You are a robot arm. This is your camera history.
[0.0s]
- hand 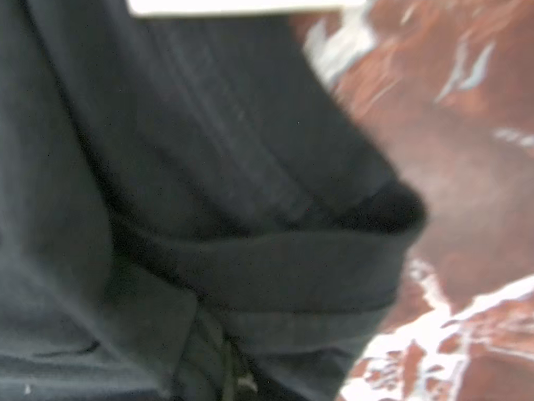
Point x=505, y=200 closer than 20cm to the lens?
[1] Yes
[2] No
[1] Yes
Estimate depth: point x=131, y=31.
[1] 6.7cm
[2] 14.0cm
[1] 6.7cm
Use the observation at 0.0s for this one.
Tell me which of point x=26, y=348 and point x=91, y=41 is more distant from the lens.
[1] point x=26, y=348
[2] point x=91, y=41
[1] point x=26, y=348
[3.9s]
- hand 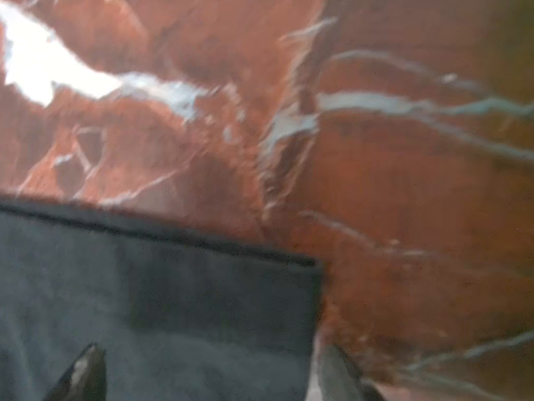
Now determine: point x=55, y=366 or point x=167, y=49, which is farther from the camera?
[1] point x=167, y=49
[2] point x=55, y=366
[2] point x=55, y=366
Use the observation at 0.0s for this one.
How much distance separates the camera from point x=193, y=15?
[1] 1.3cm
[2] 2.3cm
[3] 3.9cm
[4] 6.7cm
[4] 6.7cm
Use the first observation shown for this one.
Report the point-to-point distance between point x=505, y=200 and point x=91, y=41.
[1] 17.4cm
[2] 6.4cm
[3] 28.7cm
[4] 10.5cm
[4] 10.5cm
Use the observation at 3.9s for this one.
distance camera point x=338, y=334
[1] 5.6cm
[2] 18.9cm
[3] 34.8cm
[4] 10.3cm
[4] 10.3cm
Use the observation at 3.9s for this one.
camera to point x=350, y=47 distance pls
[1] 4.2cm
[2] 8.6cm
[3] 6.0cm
[2] 8.6cm
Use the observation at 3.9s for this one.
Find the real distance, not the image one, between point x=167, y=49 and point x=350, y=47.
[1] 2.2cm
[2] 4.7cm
[2] 4.7cm
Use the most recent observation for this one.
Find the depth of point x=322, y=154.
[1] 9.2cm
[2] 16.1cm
[1] 9.2cm
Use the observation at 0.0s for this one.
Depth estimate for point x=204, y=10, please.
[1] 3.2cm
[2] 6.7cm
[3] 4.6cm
[2] 6.7cm
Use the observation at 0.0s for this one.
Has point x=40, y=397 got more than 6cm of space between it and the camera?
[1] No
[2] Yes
[2] Yes
